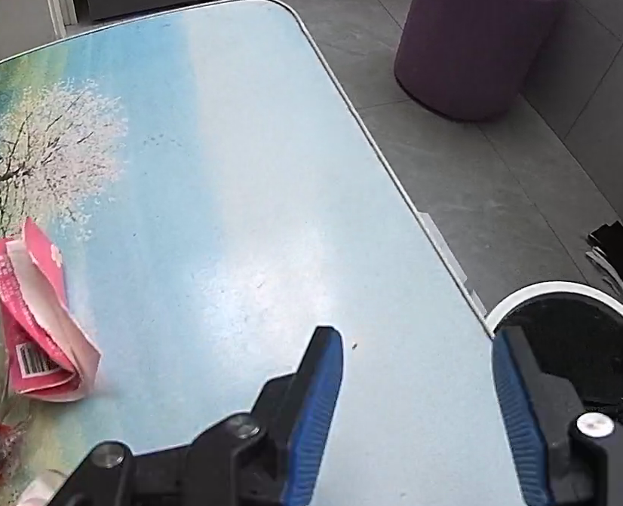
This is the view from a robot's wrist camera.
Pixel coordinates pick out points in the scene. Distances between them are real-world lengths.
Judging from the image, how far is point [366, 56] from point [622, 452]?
1.111m
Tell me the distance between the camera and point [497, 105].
0.913m
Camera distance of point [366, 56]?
1.045m
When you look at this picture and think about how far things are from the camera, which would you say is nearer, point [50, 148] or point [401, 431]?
Point [401, 431]
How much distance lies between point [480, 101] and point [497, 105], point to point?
0.053m
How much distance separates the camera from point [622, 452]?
0.060m
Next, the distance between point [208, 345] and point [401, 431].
0.087m
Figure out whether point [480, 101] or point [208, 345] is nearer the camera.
Point [208, 345]
